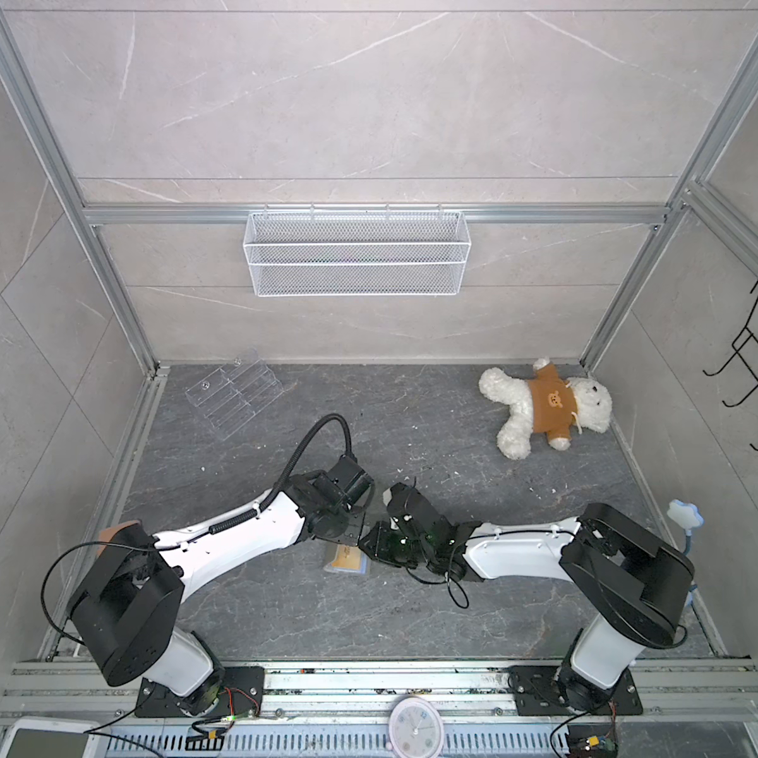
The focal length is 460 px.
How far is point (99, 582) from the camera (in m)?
0.46
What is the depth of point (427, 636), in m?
0.81
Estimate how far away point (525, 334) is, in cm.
120.8
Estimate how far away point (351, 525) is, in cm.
76.6
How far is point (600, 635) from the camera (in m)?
0.56
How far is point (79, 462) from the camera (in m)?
0.84
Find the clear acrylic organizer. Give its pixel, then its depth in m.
(229, 398), 1.102 m
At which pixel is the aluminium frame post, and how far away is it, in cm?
(76, 203), 90.1 cm
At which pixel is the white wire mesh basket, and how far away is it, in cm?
(280, 261), 89.8 cm
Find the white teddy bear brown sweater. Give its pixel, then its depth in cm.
(549, 404), 104.3 cm
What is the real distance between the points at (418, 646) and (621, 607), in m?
0.43
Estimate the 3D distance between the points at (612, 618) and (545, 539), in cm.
9.9
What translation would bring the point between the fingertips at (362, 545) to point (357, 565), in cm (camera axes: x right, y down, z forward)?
-1.0, 3.2, -2.1
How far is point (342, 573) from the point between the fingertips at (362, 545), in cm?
6.5
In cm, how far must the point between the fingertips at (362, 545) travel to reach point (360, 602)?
10.3
